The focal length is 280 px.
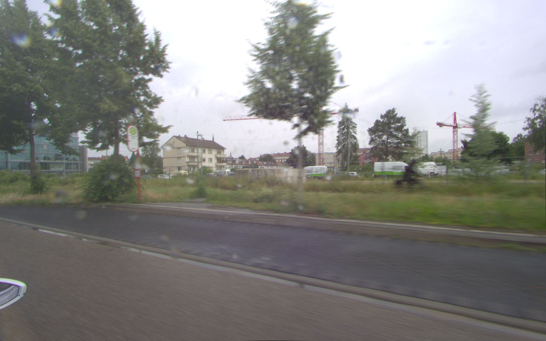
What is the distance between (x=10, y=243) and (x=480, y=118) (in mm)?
20654

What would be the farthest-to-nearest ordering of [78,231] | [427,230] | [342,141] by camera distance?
[342,141], [78,231], [427,230]

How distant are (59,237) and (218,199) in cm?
660

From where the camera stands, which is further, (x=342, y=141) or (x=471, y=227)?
(x=342, y=141)

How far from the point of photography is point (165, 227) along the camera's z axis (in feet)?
25.8

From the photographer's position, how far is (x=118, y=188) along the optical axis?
44.2ft

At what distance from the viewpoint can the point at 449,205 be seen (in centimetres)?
870

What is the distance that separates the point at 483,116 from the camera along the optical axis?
51.6 feet

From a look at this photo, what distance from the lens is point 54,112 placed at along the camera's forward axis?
63.8 ft

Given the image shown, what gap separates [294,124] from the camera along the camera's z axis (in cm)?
932

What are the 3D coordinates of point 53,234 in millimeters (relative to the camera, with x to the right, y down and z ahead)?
(-6019, 1541, 7656)

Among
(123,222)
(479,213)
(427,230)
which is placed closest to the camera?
(427,230)

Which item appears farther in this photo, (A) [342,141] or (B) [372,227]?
(A) [342,141]

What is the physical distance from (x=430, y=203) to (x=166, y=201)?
1131 cm

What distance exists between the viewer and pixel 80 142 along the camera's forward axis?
1533 centimetres

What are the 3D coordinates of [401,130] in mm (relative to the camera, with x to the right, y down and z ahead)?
(32565, -10918, 70638)

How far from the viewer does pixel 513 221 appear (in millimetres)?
6699

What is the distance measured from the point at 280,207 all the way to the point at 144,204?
6.54 meters

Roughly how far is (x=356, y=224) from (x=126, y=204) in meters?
10.0

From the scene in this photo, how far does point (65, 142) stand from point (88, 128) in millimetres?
8824

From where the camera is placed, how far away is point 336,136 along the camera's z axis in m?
79.0

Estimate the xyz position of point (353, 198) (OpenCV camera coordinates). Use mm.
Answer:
(3306, 908, 11464)

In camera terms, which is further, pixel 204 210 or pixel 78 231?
pixel 204 210
